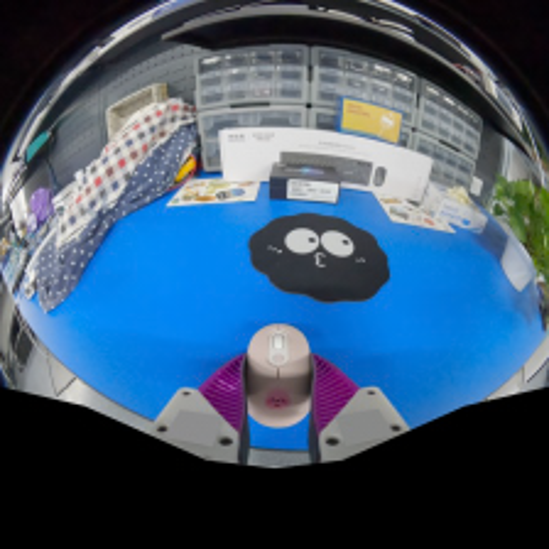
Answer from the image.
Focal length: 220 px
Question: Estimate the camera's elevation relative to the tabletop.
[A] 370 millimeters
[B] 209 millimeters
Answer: [B]

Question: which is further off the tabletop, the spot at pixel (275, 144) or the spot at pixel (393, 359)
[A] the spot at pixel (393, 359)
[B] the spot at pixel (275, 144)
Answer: [B]

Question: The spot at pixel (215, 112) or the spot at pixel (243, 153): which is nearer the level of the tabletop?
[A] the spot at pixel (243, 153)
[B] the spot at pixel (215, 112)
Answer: [A]

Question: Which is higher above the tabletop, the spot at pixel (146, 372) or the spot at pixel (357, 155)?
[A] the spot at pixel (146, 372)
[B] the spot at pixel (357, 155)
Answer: [B]

